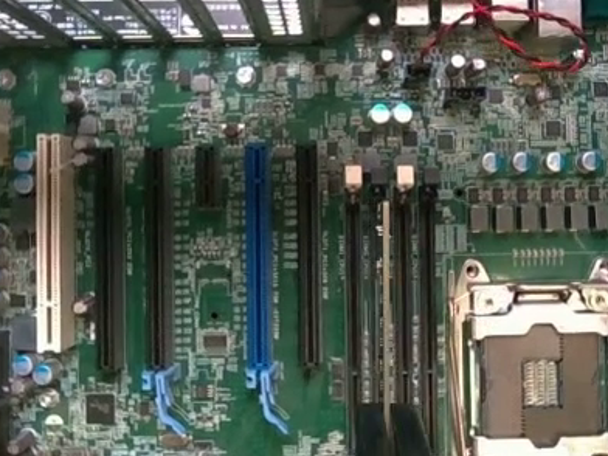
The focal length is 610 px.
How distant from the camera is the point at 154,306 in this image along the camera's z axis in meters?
0.253

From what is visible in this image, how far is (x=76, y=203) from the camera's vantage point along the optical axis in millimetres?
258

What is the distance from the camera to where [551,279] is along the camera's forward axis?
25.2cm

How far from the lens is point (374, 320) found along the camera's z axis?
25.4 centimetres

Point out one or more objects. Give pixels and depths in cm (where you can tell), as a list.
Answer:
- socket (535, 365): 25.2 cm
- ram (385, 278)

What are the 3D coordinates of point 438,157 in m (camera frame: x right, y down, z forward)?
(0.057, -0.030, 0.253)

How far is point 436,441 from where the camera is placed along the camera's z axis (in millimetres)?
254

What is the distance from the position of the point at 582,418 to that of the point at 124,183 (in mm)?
214

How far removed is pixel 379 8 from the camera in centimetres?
24.8

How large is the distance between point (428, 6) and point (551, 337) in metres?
0.145

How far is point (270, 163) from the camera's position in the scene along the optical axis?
0.839 ft

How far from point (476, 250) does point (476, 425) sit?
0.072m

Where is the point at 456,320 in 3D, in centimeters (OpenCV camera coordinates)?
(6.3, 3.8, 25.2)

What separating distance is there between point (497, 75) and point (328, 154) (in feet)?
0.260

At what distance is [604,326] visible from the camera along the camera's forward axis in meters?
0.246

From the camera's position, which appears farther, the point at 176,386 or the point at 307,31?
the point at 176,386
